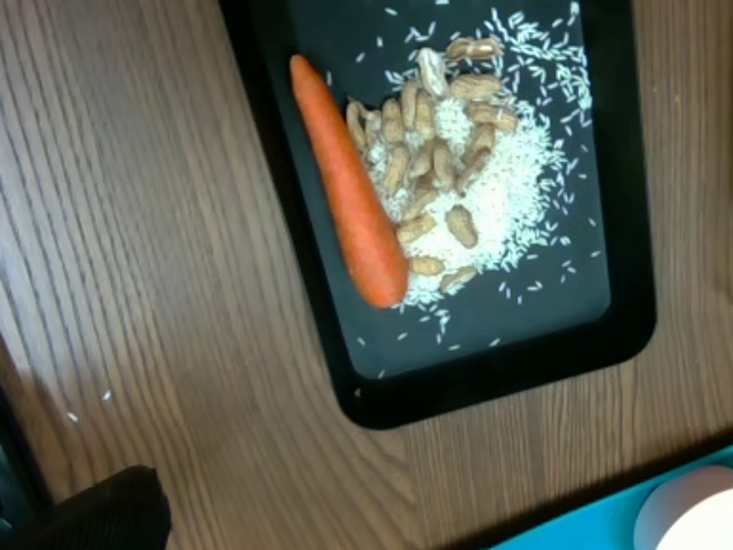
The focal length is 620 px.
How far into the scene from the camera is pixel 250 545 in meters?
0.405

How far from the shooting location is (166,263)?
34.6 cm

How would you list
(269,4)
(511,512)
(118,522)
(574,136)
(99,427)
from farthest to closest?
(511,512), (99,427), (574,136), (269,4), (118,522)

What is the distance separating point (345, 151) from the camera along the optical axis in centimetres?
31.5

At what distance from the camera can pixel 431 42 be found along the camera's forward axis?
31.7 centimetres

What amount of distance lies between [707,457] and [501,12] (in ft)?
1.112

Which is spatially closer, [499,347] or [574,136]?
[574,136]

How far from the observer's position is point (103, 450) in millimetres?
376

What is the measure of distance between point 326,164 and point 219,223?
68 mm

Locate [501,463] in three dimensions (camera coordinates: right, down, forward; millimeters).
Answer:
(91, 126, 404)

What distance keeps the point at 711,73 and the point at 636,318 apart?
15.2cm

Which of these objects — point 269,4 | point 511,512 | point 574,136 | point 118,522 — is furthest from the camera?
point 511,512

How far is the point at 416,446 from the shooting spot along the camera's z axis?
0.394m

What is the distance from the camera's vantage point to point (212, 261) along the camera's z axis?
34.8 cm

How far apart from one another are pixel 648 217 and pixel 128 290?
0.289 m

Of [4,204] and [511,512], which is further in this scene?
[511,512]

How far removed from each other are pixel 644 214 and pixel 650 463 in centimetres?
19.2

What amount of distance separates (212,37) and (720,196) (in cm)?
30.4

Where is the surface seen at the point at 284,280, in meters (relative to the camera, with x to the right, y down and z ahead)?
(-0.043, 0.003, 0.354)

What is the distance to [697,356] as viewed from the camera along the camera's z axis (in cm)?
39.2

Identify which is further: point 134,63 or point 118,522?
point 134,63

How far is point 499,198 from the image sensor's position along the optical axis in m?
0.340

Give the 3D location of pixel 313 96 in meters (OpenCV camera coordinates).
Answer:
(-0.024, -0.087, 0.309)
